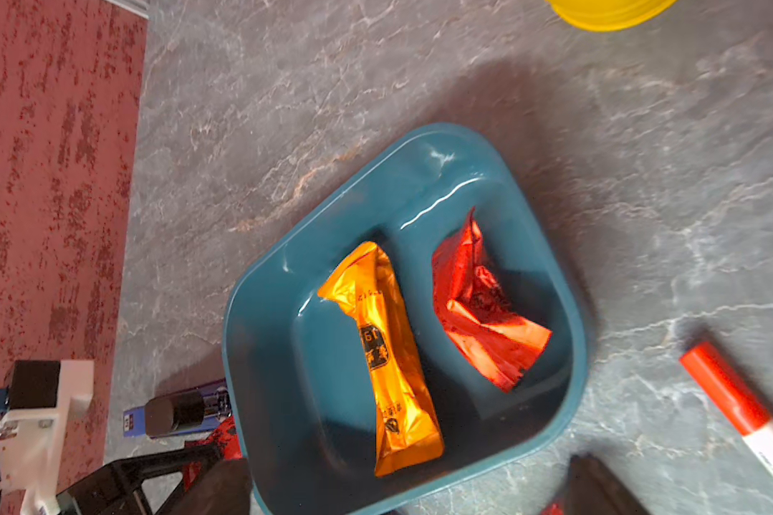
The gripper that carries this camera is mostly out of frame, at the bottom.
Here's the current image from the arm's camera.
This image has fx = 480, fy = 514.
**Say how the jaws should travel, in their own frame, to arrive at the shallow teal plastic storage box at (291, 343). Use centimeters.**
Go 8.9 cm left, 17.0 cm down and 23.9 cm forward.

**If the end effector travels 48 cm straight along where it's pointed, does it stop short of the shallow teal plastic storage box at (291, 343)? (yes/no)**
No

